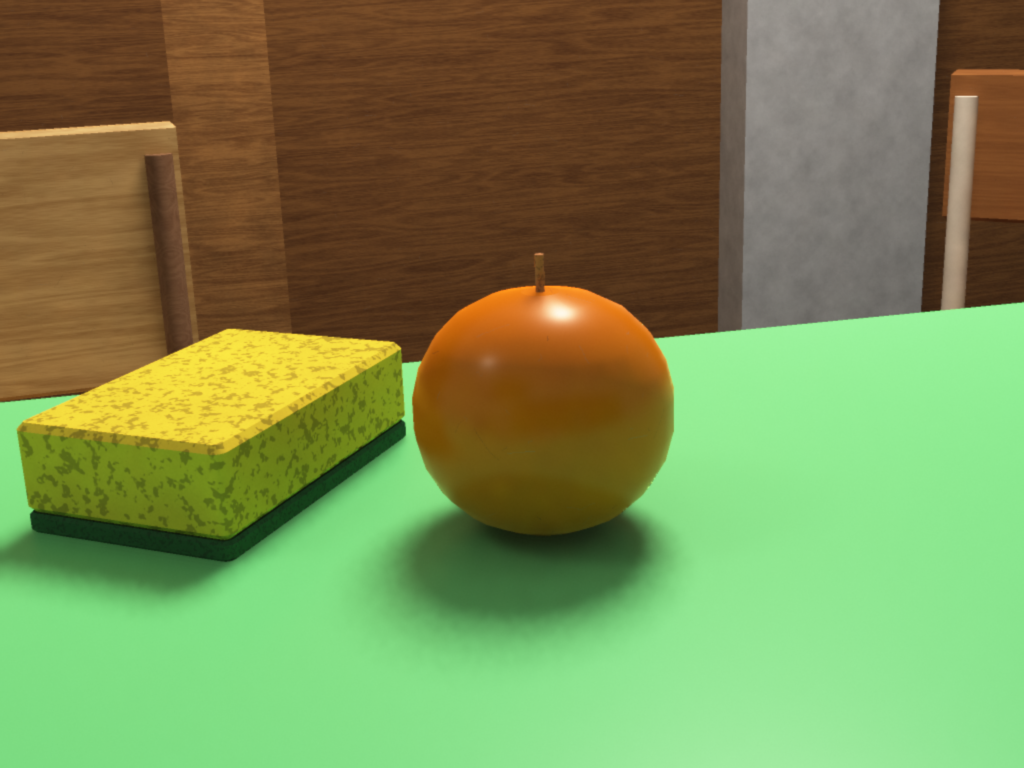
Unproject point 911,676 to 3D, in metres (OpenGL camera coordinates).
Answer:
(0.087, -0.064, -0.291)

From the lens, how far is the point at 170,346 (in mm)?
1403

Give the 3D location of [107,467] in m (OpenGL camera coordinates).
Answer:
(-0.110, -0.023, -0.364)

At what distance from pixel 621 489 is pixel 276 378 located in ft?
0.392

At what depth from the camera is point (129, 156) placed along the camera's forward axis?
1346 millimetres

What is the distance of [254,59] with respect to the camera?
2.060 m

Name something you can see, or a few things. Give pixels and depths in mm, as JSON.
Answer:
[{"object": "sponge", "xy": [213, 442], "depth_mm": 352}]

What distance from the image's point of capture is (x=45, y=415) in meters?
0.379

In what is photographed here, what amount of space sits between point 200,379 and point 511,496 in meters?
0.119

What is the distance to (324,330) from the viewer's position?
257.7 cm

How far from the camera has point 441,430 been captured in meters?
0.345

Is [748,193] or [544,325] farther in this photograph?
[748,193]

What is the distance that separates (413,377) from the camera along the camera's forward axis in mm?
514

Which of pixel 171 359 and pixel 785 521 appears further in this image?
pixel 171 359

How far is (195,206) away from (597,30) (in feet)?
2.973

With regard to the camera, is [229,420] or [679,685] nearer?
[679,685]

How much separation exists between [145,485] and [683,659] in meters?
0.154

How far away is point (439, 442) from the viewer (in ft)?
1.139
